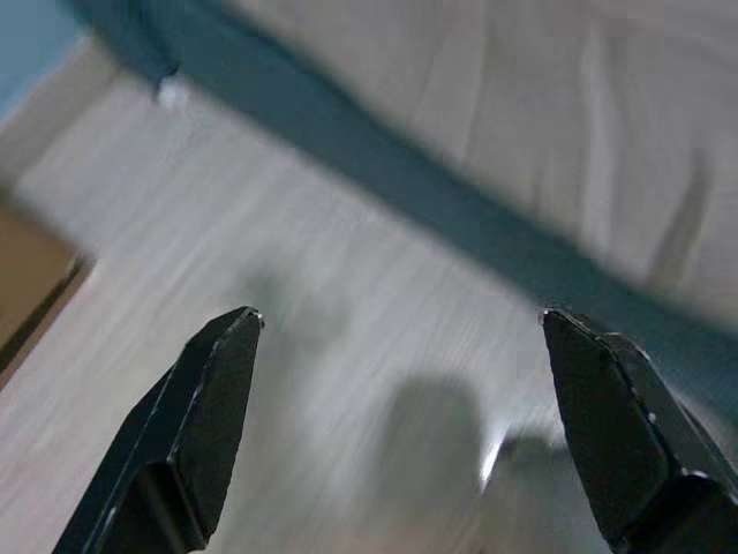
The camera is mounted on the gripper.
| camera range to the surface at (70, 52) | 607 millimetres. |
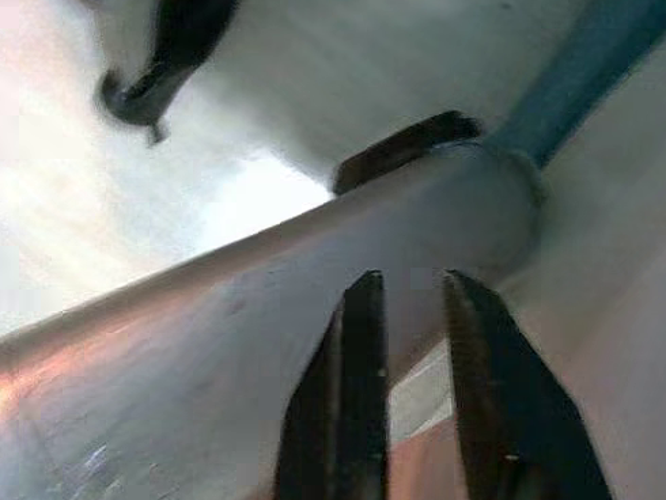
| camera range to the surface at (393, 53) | 518 millimetres. |
